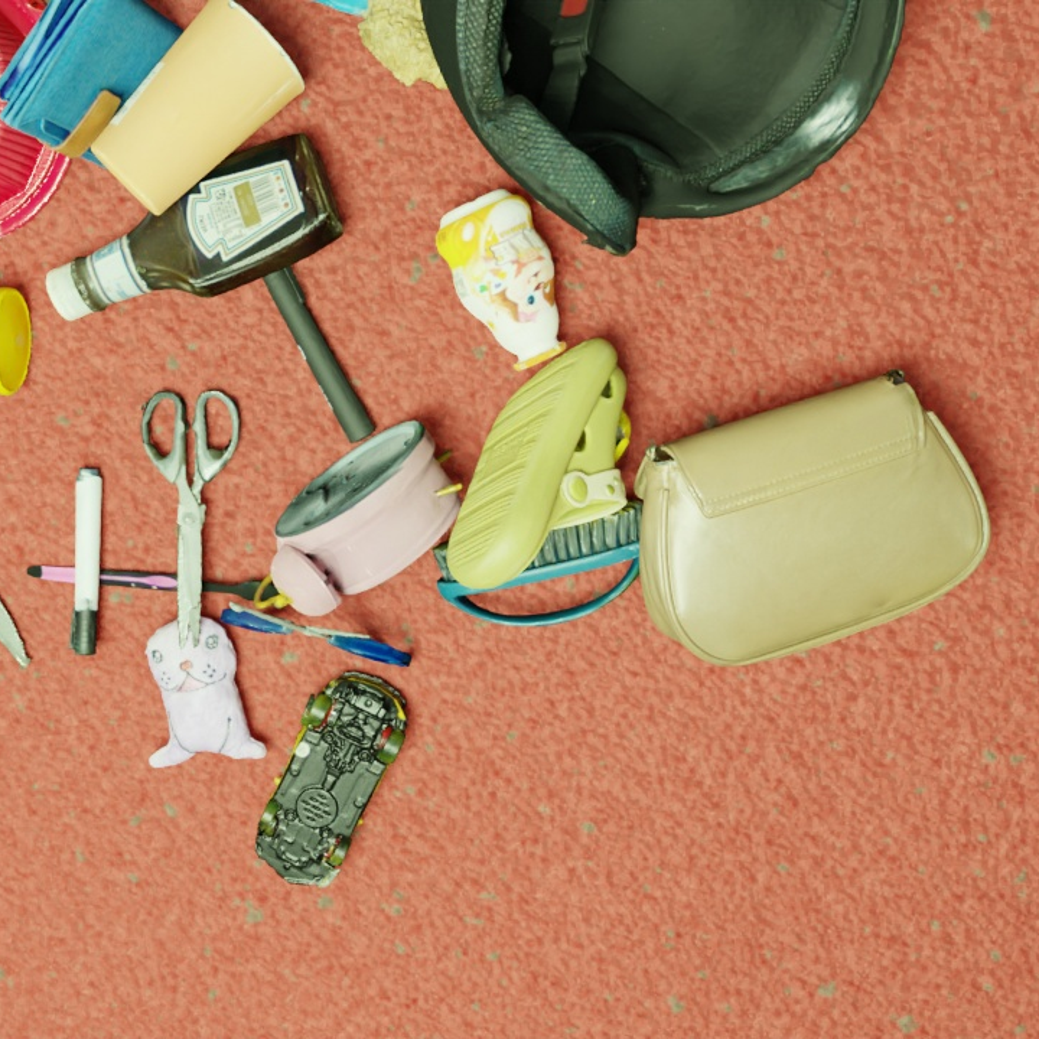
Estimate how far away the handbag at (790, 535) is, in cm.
81.5
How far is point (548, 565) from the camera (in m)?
0.84
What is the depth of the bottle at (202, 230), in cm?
86.1
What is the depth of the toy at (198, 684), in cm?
92.1
